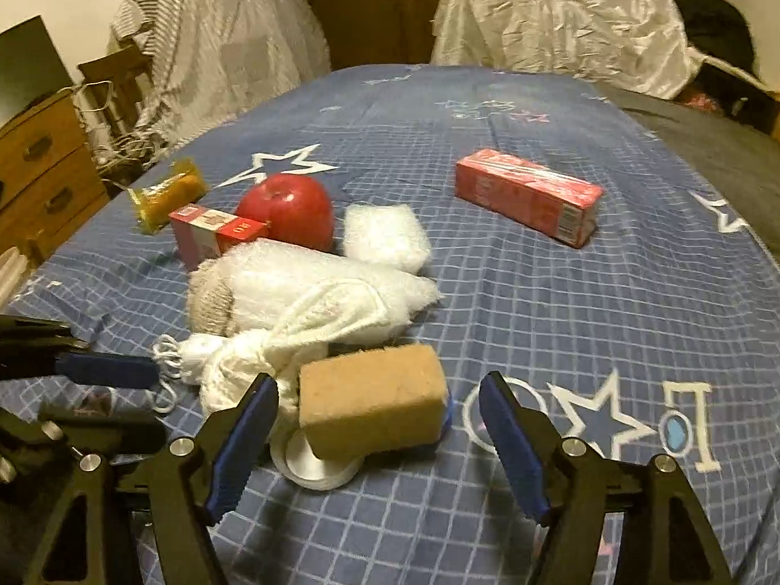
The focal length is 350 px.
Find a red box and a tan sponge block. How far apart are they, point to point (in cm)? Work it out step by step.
Red box: at (555, 203), depth ≈ 22.2 cm
Tan sponge block: at (365, 401), depth ≈ 10.8 cm
Gap in the image plane ≈ 16.3 cm
Depth gap = 22.2 − 10.8 = 11.4 cm
Total distance = √(gap in the image plane² + depth gap²) = √(16.3² + 11.4²) = 19.9 cm
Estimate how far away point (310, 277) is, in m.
0.162
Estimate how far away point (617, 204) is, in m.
0.260
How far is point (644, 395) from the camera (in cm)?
13.0
